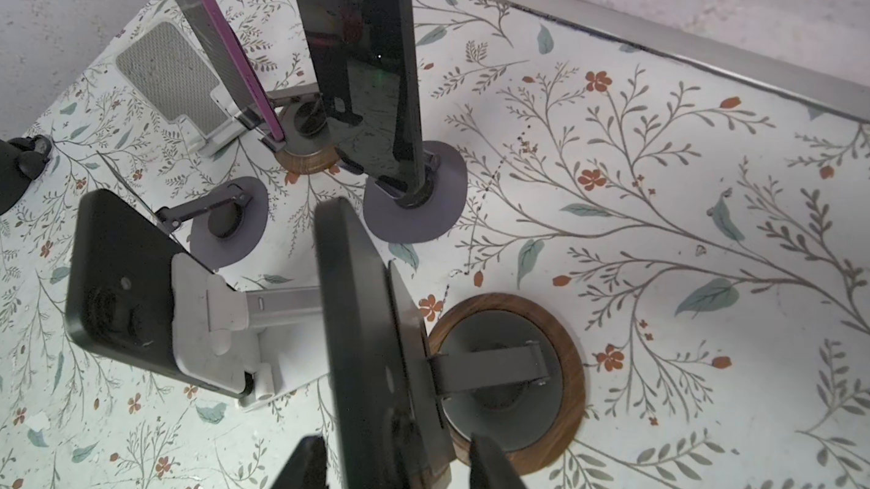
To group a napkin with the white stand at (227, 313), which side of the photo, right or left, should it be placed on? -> left
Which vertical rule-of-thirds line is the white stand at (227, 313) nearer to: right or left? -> left
